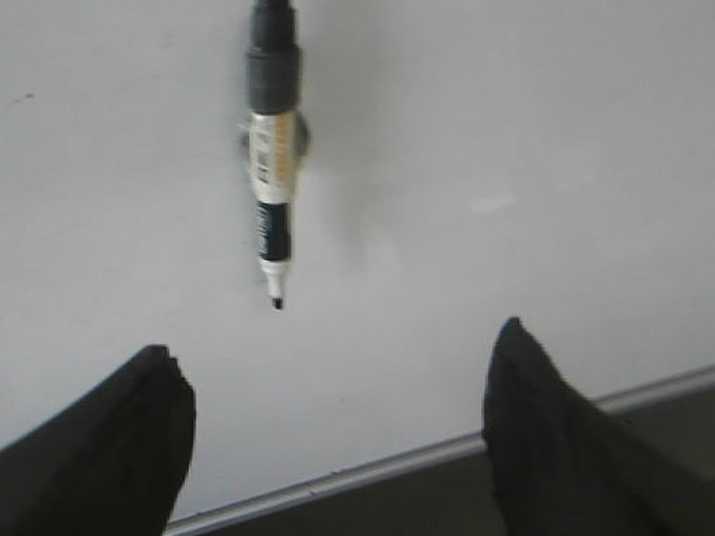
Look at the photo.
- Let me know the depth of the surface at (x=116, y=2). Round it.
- 0.25 metres
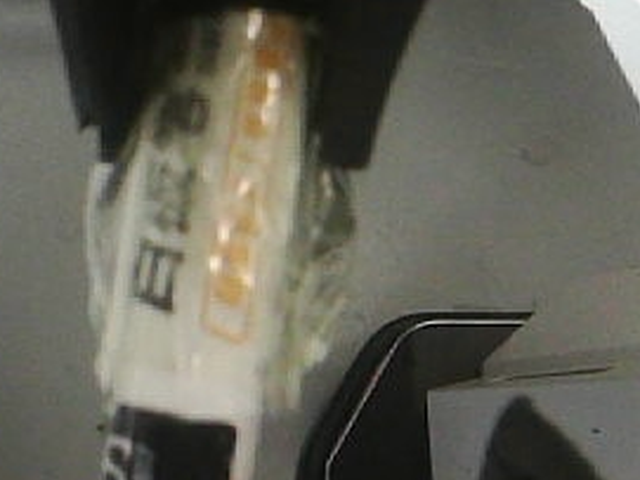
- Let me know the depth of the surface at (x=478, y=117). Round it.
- 1.23 metres
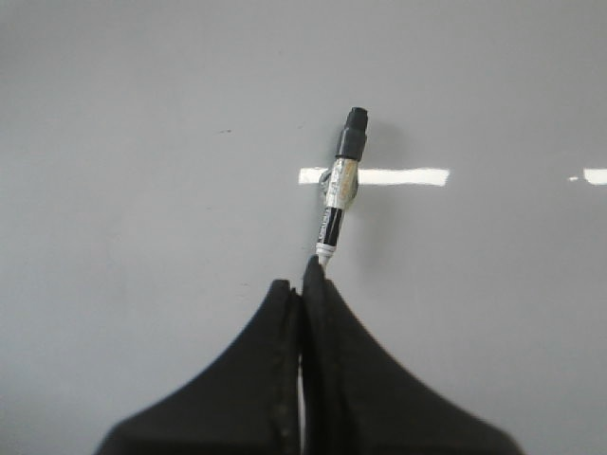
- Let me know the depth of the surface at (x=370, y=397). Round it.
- 0.07 metres
